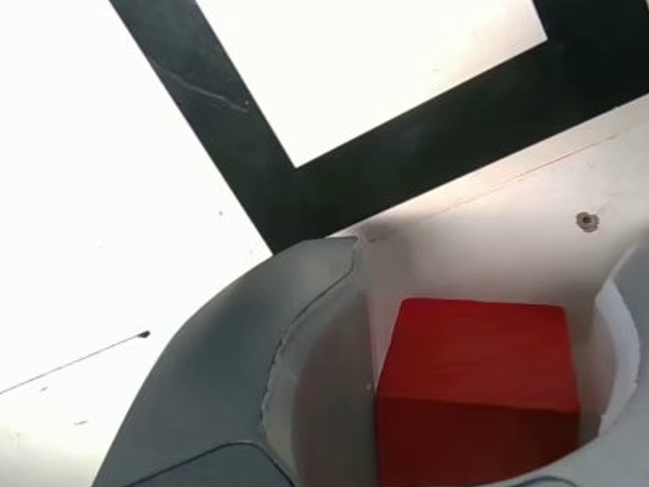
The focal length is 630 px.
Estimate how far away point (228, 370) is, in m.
0.086
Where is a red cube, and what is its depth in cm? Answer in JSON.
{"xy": [476, 396], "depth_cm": 12.0}
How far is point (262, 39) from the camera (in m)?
0.134
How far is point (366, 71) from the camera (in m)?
0.132
